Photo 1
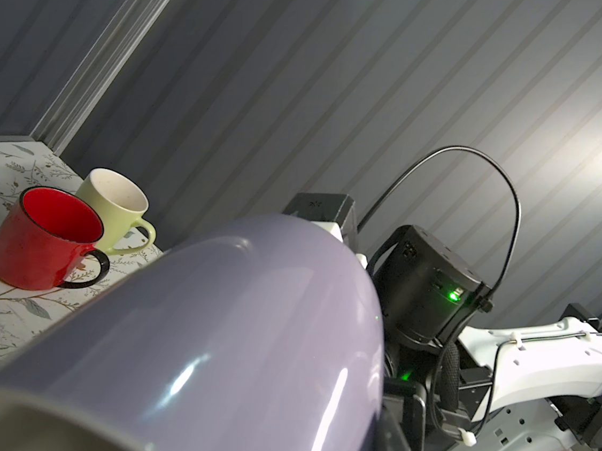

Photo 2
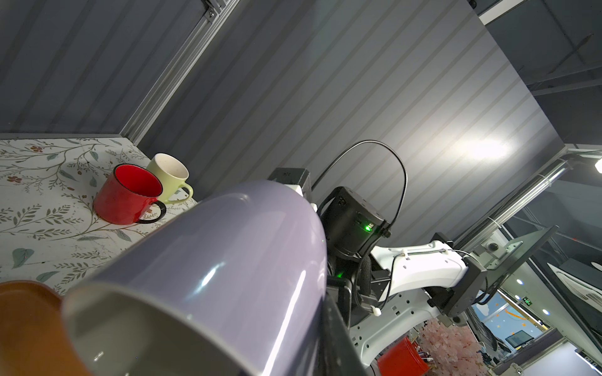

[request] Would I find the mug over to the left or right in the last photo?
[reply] left
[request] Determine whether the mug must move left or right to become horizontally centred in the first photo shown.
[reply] right
